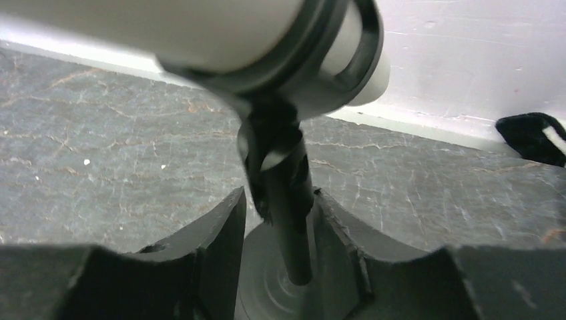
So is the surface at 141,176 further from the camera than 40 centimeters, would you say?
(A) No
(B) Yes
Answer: (A)
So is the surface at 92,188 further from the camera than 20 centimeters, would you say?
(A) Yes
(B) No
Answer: (A)
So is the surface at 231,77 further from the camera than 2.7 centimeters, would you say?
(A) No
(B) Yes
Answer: (B)
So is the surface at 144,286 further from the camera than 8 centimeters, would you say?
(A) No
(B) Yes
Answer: (A)
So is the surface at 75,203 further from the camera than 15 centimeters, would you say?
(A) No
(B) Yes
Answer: (B)
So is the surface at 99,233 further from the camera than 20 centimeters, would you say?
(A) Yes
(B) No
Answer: (A)
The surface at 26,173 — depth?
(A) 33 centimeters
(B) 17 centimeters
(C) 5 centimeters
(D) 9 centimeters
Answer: (A)
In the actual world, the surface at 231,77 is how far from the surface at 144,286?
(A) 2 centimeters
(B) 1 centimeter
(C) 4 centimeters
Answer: (C)
